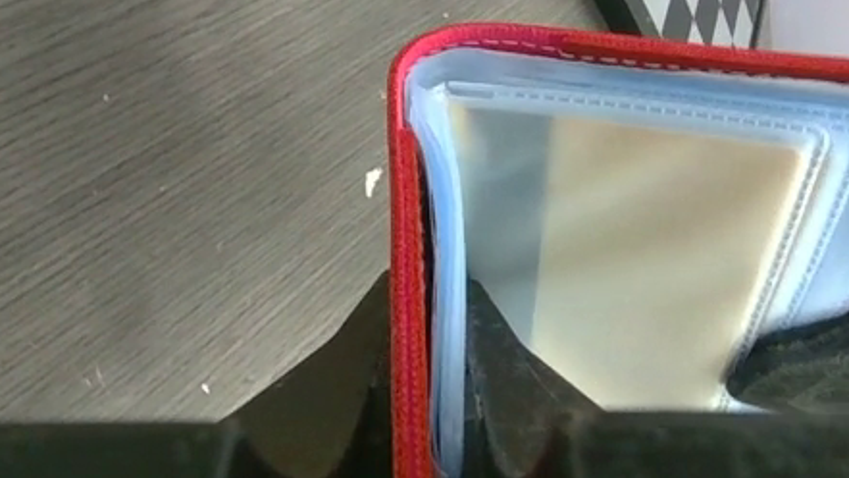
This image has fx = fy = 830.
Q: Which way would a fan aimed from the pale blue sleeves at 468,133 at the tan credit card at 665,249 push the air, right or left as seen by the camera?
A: right
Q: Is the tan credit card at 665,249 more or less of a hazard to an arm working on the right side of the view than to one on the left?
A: more
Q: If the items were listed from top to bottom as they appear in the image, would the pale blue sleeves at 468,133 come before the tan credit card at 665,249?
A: yes
